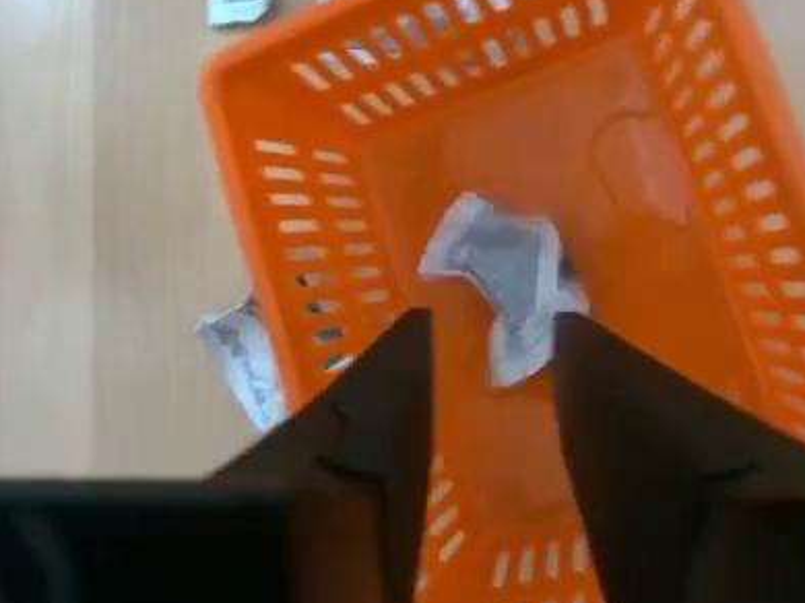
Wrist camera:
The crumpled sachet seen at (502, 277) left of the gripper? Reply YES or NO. NO
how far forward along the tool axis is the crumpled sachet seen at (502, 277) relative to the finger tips 0.081 m forward.
